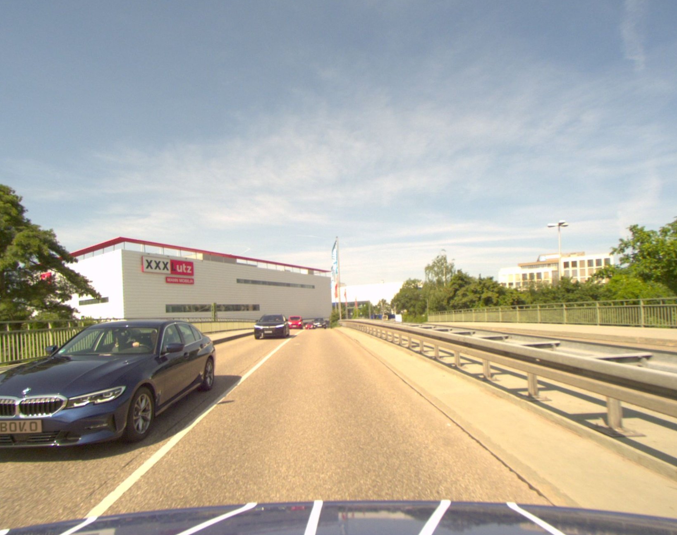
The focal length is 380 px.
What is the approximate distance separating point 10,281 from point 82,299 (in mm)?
4190

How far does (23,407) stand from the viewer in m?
3.58

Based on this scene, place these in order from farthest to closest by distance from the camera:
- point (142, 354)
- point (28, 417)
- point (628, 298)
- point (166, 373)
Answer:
point (628, 298), point (142, 354), point (166, 373), point (28, 417)

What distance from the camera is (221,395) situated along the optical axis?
23.4ft

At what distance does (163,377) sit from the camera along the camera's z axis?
506 cm

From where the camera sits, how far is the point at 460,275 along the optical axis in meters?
40.1

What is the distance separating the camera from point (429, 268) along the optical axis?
149ft

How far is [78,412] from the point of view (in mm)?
3611

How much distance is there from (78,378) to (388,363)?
7.39m

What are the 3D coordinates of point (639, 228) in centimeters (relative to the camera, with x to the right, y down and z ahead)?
(1551, -189, 2080)

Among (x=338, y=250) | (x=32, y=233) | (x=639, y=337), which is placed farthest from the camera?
(x=338, y=250)

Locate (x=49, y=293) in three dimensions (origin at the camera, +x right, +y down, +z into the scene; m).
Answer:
(-12.99, 1.21, 16.16)

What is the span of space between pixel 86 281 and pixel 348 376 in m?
15.0

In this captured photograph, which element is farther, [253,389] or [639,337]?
[639,337]

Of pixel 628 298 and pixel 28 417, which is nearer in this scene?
pixel 28 417

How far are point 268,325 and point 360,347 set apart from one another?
328 inches

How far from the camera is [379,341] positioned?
1600 cm

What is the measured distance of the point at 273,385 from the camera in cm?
816

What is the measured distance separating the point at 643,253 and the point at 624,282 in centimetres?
223

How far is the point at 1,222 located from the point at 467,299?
114ft

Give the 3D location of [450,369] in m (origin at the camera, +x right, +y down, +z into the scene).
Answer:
(2.38, 2.19, 7.97)

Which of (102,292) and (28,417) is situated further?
(102,292)

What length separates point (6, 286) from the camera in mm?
17231
